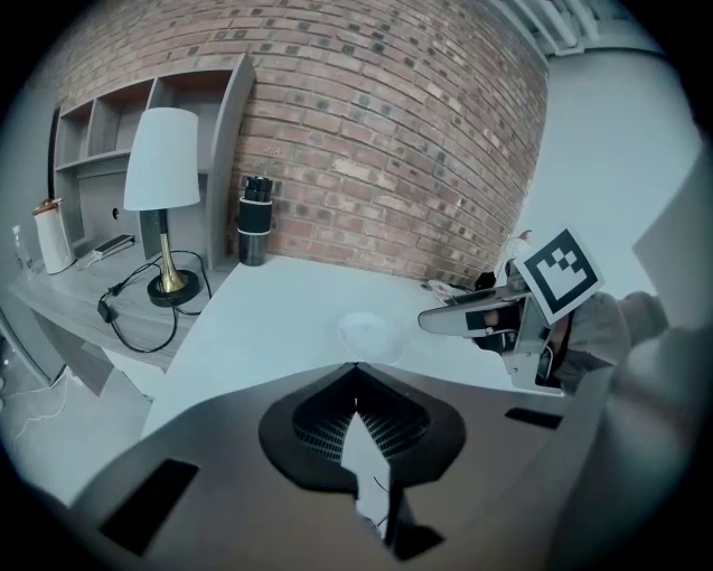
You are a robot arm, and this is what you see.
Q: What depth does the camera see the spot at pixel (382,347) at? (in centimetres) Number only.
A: 33.5
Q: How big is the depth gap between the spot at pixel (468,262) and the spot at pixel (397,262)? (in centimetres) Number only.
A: 10.7
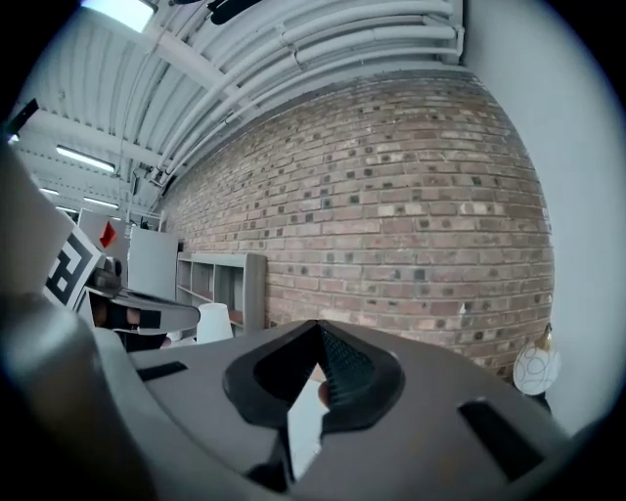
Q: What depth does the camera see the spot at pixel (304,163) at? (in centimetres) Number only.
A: 68.8
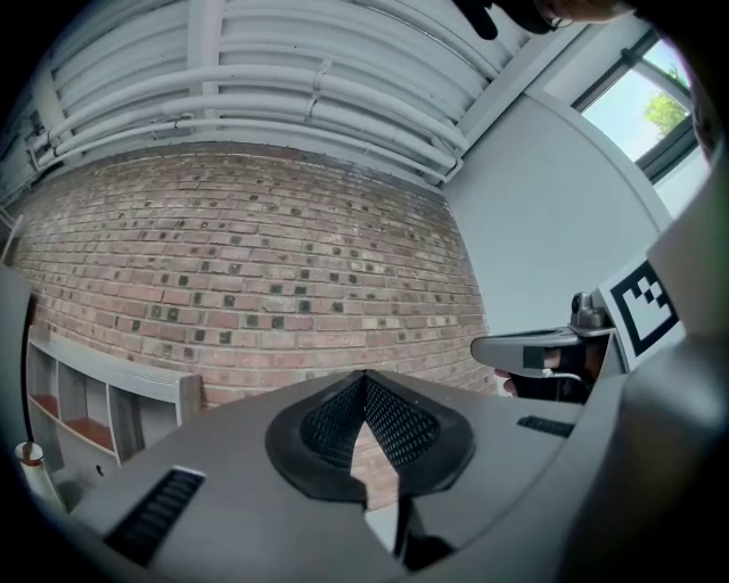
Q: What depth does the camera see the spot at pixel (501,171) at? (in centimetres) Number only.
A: 82.6
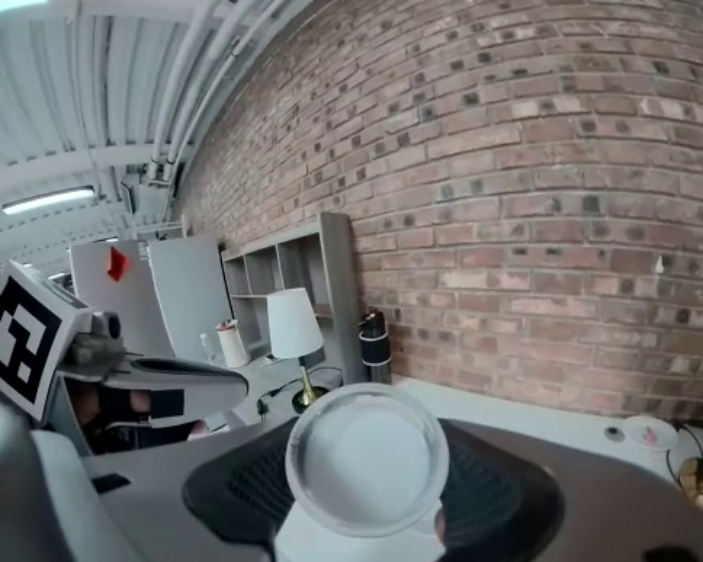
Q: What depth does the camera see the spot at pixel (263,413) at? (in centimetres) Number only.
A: 60.1
